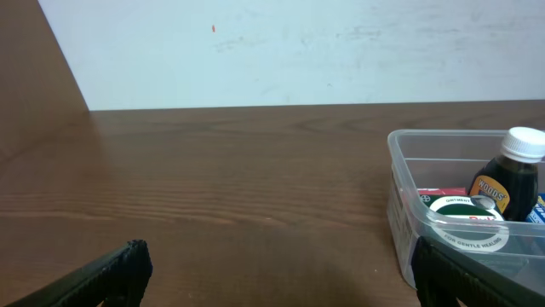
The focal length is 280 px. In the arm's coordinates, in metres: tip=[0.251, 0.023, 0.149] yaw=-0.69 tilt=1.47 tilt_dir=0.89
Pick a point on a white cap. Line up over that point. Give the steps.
White cap: pixel (523, 144)
Spot straight below the gripper: below the image
Offset right in the image ≈ 0.208 m
Offset up in the image ≈ 0.139 m
Image right, in the arm's axes = (cos(yaw), sin(yaw)) = (cos(-0.69), sin(-0.69)) = (0.771, -0.637)
Image up, in the arm's axes = (-sin(yaw), cos(yaw)) = (0.637, 0.771)
Move = offset right × image right + offset up × image up = 0.208 × (0.771, -0.637) + 0.139 × (0.637, 0.771) = (0.249, -0.025) m
Goal = tip + move = (0.251, 0.023) + (0.249, -0.025) = (0.500, -0.002) m
Length of the move = √(0.249² + (-0.025)²) = 0.250 m
Lined up already (within 0.02 m)? 0.250 ≥ 0.02, so no
